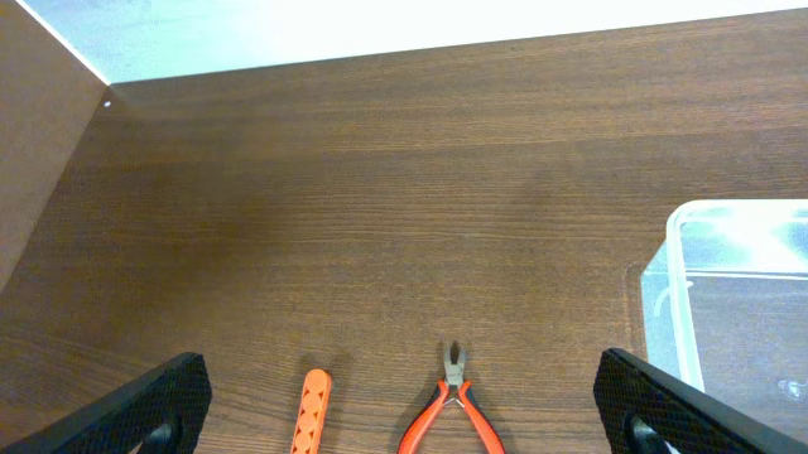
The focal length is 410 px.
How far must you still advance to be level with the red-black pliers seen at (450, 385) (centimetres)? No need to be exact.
16 centimetres.
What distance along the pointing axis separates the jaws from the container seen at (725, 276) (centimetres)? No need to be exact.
20 centimetres.
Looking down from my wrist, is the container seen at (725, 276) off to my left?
No.
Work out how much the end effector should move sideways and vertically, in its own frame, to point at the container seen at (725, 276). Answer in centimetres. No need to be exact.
Right 25 centimetres, then down 10 centimetres.
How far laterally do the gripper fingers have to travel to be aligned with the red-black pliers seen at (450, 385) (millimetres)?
Right 35 millimetres.
